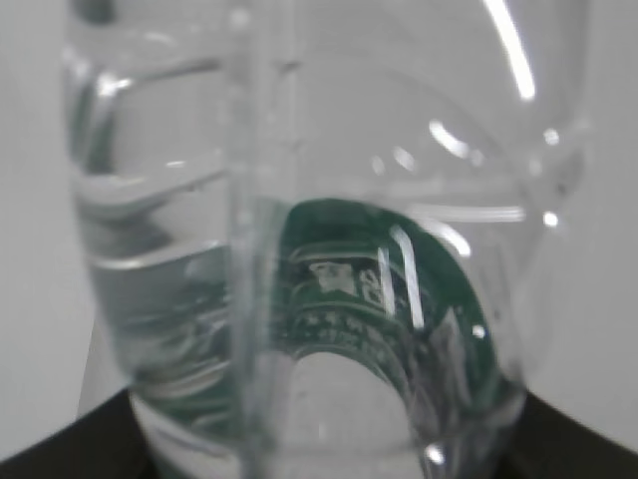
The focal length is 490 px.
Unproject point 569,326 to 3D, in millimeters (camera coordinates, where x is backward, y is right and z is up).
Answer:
(-321, 162, -69)

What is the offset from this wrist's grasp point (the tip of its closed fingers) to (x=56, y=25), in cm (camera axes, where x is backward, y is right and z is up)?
(-21.6, -18.0, 15.9)

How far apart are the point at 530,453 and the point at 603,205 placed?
308mm

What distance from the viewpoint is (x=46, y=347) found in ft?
1.084

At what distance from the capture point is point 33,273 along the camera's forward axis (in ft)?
1.032

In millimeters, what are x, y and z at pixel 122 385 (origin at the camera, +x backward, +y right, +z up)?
(-412, -166, -137)

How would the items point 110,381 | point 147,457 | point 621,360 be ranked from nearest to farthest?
point 147,457
point 621,360
point 110,381

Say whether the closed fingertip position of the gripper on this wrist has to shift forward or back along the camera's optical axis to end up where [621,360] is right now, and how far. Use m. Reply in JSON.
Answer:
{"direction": "forward", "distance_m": 0.196}

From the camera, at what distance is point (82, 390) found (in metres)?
0.393

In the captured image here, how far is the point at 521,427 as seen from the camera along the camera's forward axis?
2.77 inches

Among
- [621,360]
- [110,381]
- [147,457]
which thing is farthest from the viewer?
[110,381]

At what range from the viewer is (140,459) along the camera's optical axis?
0.203 ft

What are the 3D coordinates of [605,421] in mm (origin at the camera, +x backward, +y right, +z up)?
(-319, 184, -130)

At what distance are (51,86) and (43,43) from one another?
1.07 inches

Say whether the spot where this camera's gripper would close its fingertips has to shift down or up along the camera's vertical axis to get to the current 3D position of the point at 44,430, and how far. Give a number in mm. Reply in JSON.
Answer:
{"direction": "down", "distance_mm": 114}

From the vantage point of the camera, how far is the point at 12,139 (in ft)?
0.953

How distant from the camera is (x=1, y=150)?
0.280 m

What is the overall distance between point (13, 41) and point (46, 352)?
19.8 cm

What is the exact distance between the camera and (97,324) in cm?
41.3

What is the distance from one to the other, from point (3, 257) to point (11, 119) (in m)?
0.081

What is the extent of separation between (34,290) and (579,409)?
0.361 metres

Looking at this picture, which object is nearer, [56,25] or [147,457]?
[147,457]

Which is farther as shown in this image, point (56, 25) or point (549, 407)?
point (56, 25)

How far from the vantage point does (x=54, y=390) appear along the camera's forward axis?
0.341m

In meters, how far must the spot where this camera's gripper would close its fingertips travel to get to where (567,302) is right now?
0.263
